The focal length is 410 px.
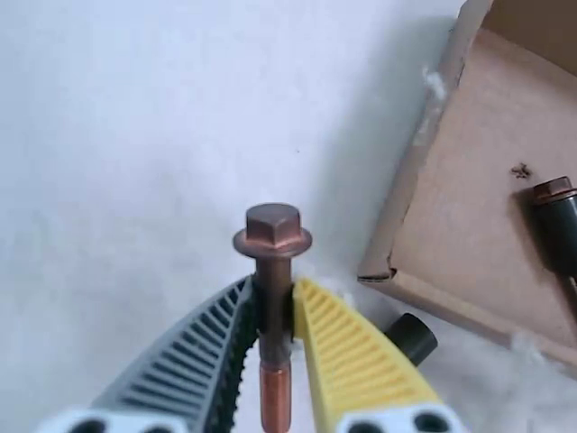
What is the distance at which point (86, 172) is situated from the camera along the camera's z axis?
18.3 cm

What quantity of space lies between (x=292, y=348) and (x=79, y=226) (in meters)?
0.112

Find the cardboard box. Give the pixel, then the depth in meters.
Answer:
[407, 189], 0.168 meters

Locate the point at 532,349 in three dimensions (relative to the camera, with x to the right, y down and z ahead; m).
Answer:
(0.087, 0.047, 0.146)

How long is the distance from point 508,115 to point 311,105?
10.9 centimetres

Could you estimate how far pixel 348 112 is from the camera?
0.211 meters

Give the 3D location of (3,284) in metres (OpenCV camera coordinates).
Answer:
(-0.117, 0.027, 0.166)

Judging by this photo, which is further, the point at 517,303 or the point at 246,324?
the point at 517,303

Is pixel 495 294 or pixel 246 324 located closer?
pixel 246 324

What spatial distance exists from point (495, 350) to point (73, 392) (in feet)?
0.600

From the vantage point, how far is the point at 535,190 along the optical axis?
20.4 cm

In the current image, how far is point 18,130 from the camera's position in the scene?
18.3 centimetres

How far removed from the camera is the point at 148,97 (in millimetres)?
197

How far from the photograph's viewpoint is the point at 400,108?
217 millimetres

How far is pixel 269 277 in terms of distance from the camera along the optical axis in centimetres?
11.2

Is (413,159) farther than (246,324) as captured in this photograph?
Yes

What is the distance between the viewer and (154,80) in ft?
0.655

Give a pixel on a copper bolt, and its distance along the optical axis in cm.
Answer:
[272,236], 10.5 cm

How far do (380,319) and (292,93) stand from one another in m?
0.120
